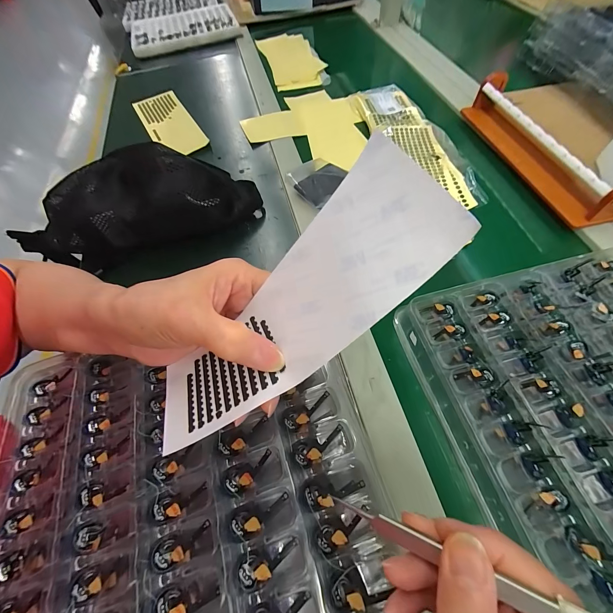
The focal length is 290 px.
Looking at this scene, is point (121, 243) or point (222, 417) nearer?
point (222, 417)

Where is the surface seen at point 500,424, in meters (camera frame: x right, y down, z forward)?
(0.168, 0.103, 0.248)

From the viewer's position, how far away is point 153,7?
823 mm

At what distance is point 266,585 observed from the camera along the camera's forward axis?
0.545ft

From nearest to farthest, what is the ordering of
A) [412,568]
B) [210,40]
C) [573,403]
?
[412,568] → [573,403] → [210,40]

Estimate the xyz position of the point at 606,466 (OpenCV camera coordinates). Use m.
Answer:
(0.232, 0.123, 0.221)

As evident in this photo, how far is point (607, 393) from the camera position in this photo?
24.9cm

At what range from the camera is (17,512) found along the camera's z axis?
7.74 inches

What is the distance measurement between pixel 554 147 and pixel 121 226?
1.876ft

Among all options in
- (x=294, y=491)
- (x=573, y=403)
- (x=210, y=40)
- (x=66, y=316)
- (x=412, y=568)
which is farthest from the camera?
(x=210, y=40)

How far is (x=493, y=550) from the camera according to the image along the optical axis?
11.6 cm

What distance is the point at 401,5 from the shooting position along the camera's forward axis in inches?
26.91

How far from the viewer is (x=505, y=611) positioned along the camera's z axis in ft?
0.384

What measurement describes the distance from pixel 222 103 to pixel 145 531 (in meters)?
0.692

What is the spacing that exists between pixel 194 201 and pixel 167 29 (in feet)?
2.276

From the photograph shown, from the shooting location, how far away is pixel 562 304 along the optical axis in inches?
11.54

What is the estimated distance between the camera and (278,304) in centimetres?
16.4

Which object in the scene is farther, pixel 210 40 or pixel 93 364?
pixel 210 40

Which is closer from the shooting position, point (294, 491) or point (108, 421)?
point (294, 491)

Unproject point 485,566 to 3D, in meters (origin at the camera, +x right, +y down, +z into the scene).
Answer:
(0.068, 0.099, 0.109)

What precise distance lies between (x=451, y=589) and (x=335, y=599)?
0.083m

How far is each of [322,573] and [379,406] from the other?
0.135 metres

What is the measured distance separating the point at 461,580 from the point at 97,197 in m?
0.464
